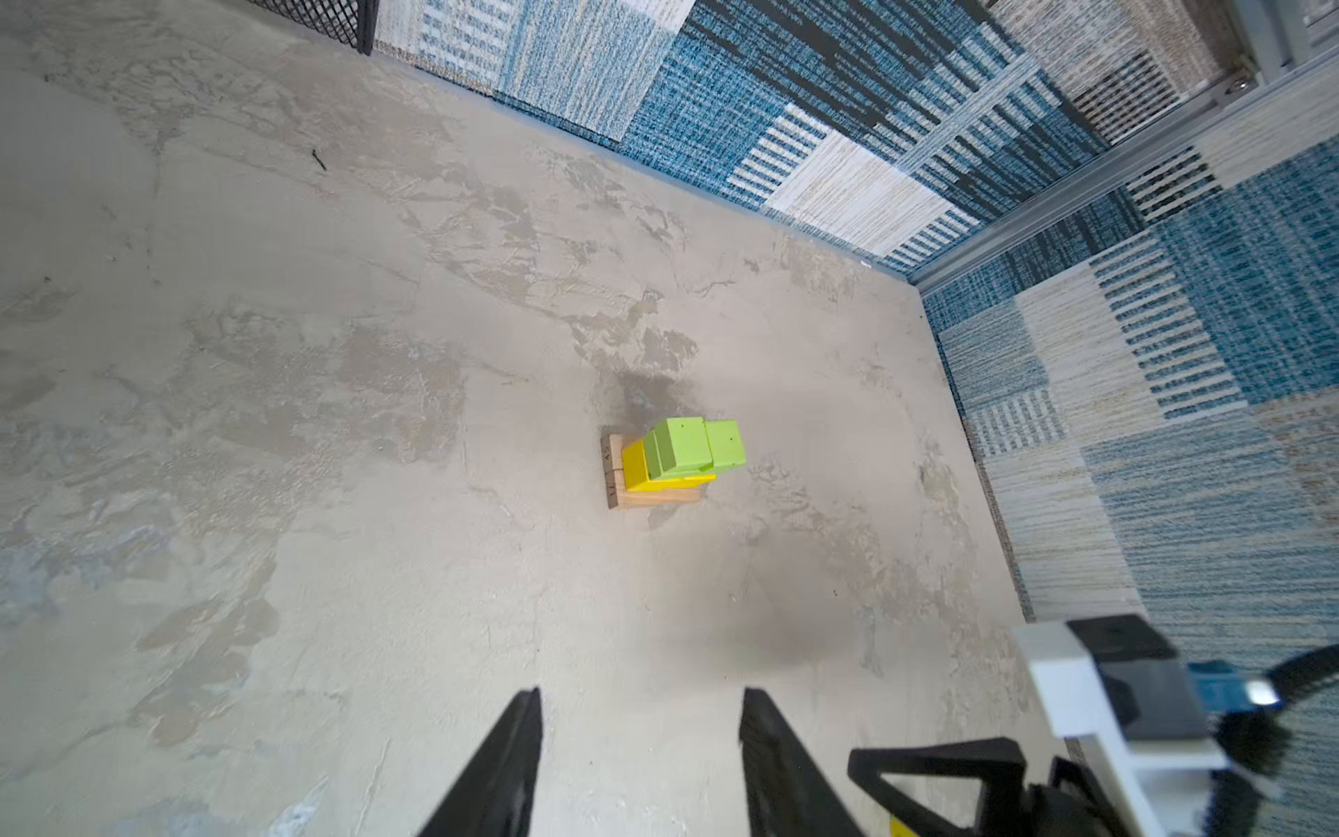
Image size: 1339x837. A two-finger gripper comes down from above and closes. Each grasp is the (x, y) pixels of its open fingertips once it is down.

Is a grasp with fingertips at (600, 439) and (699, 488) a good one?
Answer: No

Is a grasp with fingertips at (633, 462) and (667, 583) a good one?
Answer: No

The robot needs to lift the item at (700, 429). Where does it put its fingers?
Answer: [[633, 429], [725, 481]]

